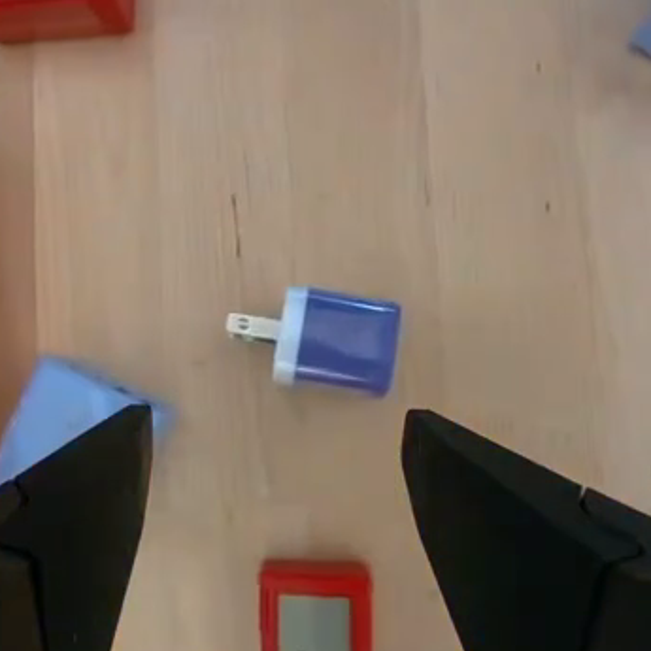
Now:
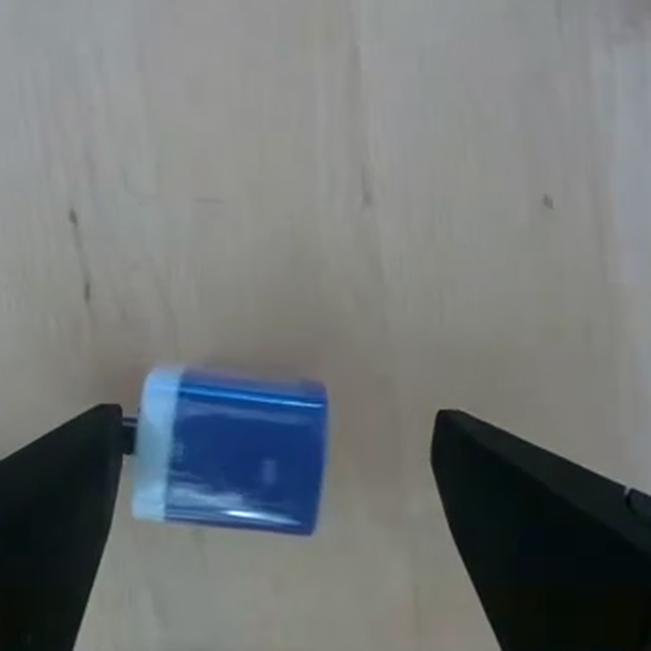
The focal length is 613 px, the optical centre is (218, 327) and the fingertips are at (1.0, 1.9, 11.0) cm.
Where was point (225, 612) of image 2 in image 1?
[315, 474]
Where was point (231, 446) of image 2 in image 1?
[338, 332]
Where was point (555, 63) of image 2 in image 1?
[553, 121]
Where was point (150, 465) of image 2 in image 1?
[287, 340]
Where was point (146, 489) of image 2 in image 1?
[283, 359]
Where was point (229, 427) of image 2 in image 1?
[338, 320]
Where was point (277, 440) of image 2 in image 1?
[368, 330]
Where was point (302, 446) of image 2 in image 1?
[384, 333]
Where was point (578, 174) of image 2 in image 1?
[567, 190]
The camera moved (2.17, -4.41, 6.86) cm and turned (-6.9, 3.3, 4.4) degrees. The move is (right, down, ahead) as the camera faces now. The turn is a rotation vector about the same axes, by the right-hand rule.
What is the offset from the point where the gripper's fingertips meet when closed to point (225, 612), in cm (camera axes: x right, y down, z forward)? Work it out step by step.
In image 1: (315, 474)
Lens distortion: small
Without the rotation = (315, 474) rotated by (6.9, -3.3, -4.4) degrees = (285, 391)
Disparity in y = 391 - 612 = -221 px
Pixels from centre = 391 - 327 = 64 px
Depth = (focal length * move down - pixels from centre * move ahead) / disparity = (613 * (-4.41) - 64 * 6.86) / (-221) = (-2703.33 - 439.04) / (-221) = -3142.37 / (-221) = 14.2 cm
Right of the camera = (x - centre x) * depth / focal length = (225 - 218) * 14.2 / 613 = 0.2 cm
Down from the camera = (y - centre y) * depth / focal length = (612 - 327) * 14.2 / 613 = 6.6 cm
Offset = (right, down, depth) - fingertips = (0.2, 6.6, 14.2) - (1.0, 1.9, 11.0) = (-0.8, 4.7, 3.2) cm
Between the fingers? no
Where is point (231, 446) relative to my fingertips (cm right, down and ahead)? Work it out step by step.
In image 1: (338, 332)
Lens distortion: small
Without the rotation = (338, 332) rotated by (6.9, -3.3, -4.4) degrees = (300, 250)
Disparity in y = 250 - 446 = -196 px
Pixels from centre = 250 - 327 = -77 px
Depth = (focal length * move down - pixels from centre * move ahead) / disparity = (613 * (-4.41) - (-77) * 6.86) / (-196) = (-2703.33 - (-528.22)) / (-196) = -2175.11 / (-196) = 11.1 cm
Right of the camera = (x - centre x) * depth / focal length = (231 - 218) * 11.1 / 613 = 0.2 cm
Down from the camera = (y - centre y) * depth / focal length = (446 - 327) * 11.1 / 613 = 2.2 cm
Offset = (right, down, depth) - fingertips = (0.2, 2.2, 11.1) - (1.0, 1.9, 11.0) = (-0.8, 0.3, 0.1) cm
Between the fingers? yes
